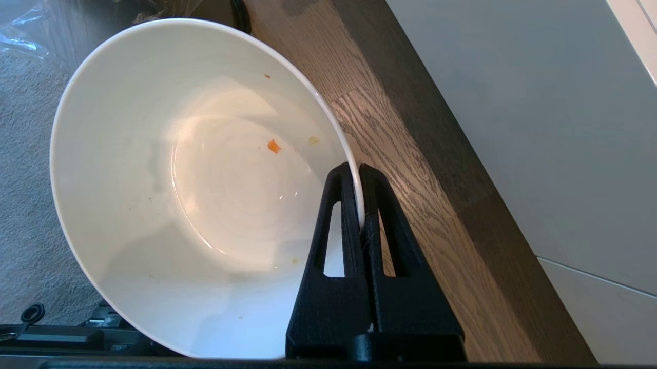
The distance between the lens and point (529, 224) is 50.1 centimeters.
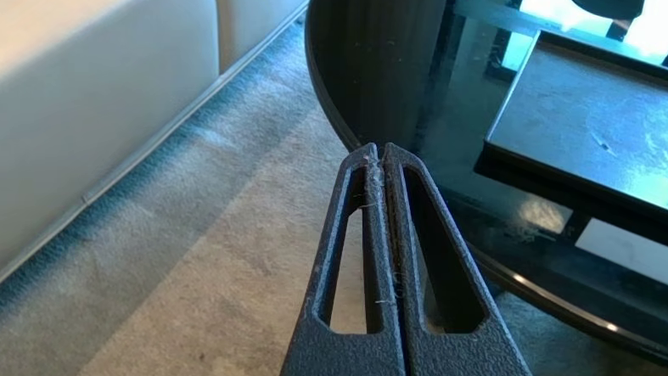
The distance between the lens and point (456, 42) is 69.8 centimeters.
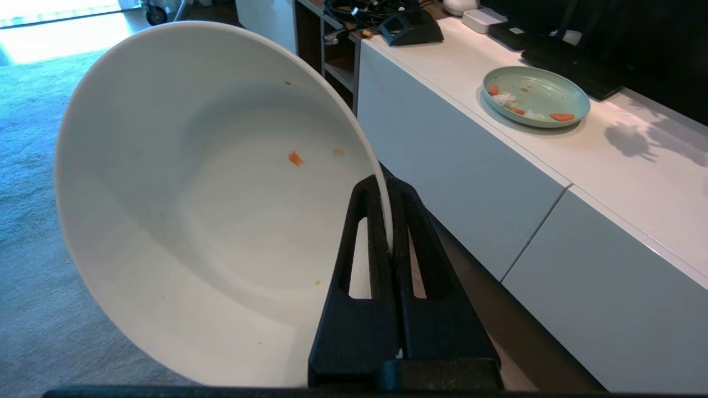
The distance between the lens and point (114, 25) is 178.2 centimeters.
